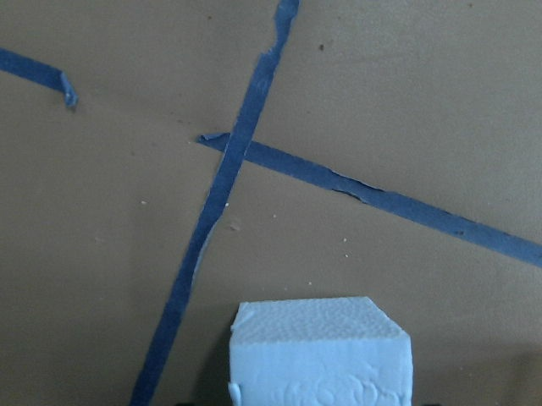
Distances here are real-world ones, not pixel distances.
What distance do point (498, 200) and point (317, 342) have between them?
0.12m

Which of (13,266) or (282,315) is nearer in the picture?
(282,315)

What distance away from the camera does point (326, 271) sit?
186 millimetres

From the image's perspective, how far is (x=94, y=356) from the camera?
187 mm

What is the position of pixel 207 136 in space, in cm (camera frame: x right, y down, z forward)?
(-3.1, -3.1, 18.5)

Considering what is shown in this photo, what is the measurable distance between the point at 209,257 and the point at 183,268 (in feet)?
0.04

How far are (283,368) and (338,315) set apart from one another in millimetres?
39

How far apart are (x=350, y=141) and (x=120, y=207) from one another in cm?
11.4

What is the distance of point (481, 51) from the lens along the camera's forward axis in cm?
18.6

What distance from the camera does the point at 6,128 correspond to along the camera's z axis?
187mm

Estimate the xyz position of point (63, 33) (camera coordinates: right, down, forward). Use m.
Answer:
(-0.100, -0.081, 0.187)

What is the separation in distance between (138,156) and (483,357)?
19.0cm

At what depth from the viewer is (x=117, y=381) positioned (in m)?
0.19

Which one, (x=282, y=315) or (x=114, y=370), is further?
(x=114, y=370)

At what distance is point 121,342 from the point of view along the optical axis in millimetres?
187

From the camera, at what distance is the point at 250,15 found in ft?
0.61

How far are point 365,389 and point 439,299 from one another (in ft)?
0.26

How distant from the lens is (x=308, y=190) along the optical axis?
7.34 inches

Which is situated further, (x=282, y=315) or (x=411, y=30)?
(x=411, y=30)

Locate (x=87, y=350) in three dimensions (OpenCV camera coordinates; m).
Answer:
(-0.088, 0.071, 0.187)

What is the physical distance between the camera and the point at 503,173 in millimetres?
186
